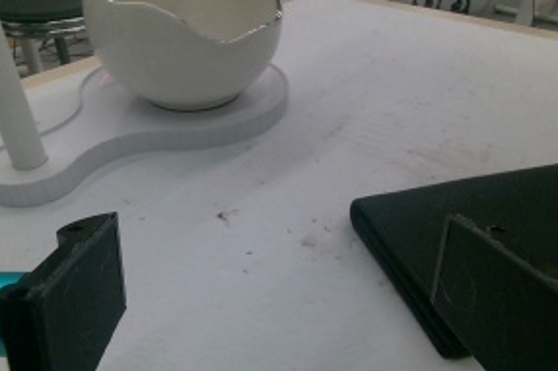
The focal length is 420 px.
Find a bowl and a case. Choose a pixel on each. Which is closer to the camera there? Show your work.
Bowl: at (183, 51), depth ≈ 25.4 cm
Case: at (531, 204), depth ≈ 22.3 cm
Compare the depths: 22.3 < 25.4
Answer: case
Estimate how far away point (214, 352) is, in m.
0.17
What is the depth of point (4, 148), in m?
0.27
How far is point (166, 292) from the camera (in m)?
0.20
